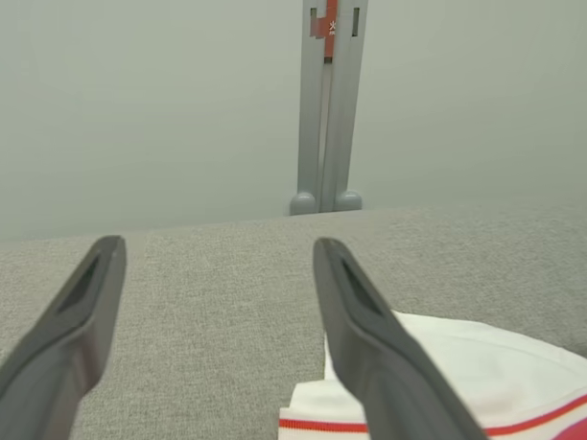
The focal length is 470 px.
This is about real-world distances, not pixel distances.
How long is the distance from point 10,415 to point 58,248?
341mm

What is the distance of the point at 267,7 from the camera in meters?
0.601

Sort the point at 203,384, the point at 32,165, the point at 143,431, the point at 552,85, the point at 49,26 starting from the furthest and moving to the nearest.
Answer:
the point at 552,85, the point at 32,165, the point at 49,26, the point at 203,384, the point at 143,431

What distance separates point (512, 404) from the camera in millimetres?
215

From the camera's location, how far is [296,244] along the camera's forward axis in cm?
37.0

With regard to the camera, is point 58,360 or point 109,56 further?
point 109,56

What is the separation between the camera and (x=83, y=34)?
55.7 cm

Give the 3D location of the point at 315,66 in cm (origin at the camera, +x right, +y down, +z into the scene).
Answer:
(2.7, -20.8, 65.2)

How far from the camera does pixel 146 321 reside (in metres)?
0.278

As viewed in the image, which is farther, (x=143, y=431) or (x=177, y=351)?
(x=177, y=351)

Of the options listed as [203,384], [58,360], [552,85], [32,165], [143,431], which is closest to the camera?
[58,360]

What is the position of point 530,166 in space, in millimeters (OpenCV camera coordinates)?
(361, -83, 800)

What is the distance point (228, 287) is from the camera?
12.34 inches

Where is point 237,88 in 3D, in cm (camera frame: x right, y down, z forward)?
(-7.7, -18.0, 64.0)

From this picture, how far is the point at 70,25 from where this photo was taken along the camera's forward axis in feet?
1.798

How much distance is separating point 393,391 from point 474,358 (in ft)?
0.589

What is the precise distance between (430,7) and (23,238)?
0.659 metres

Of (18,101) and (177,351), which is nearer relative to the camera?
(177,351)

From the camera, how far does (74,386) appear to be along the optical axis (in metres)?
0.071

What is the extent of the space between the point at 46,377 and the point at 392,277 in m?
0.288

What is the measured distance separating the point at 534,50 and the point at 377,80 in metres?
0.217

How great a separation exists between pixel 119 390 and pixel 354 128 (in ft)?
1.802

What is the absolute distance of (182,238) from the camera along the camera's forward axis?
15.07 inches
